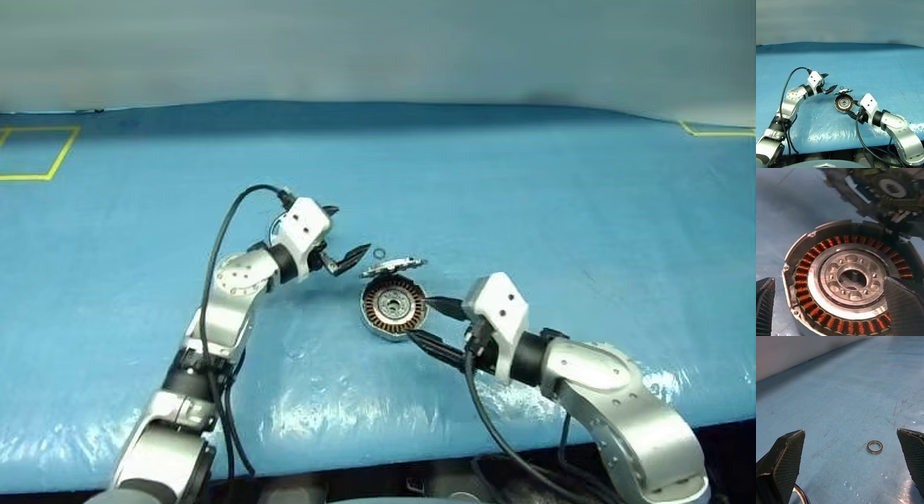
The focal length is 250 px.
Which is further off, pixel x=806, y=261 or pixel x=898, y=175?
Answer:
Pixel x=806, y=261.
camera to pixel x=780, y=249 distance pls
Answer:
21.6 cm.
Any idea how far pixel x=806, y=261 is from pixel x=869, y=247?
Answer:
4.6 cm.
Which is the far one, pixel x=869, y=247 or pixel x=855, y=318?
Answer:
Pixel x=869, y=247.
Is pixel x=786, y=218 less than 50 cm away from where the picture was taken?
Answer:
Yes.
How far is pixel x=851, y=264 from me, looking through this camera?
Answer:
18.0 cm.
